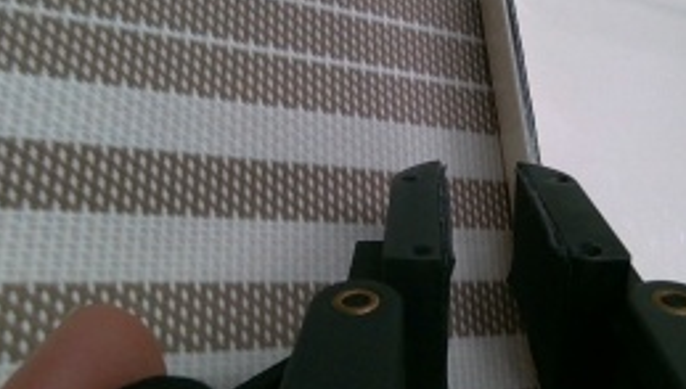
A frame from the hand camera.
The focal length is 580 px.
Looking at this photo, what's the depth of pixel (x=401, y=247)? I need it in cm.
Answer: The estimated depth of pixel (x=401, y=247) from the camera is 7.7 cm.
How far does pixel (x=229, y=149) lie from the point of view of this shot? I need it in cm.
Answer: Seen from the camera, pixel (x=229, y=149) lies at a depth of 11.0 cm.
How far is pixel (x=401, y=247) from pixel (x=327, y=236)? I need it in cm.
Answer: As the crow flies, pixel (x=401, y=247) to pixel (x=327, y=236) is 3.7 cm.
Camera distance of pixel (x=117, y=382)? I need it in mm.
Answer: The camera sees pixel (x=117, y=382) at a depth of 66 mm.
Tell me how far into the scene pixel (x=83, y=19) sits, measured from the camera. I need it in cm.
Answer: Relative to the camera, pixel (x=83, y=19) sits at a depth of 10.8 cm.
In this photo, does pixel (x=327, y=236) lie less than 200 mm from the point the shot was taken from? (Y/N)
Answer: Y.
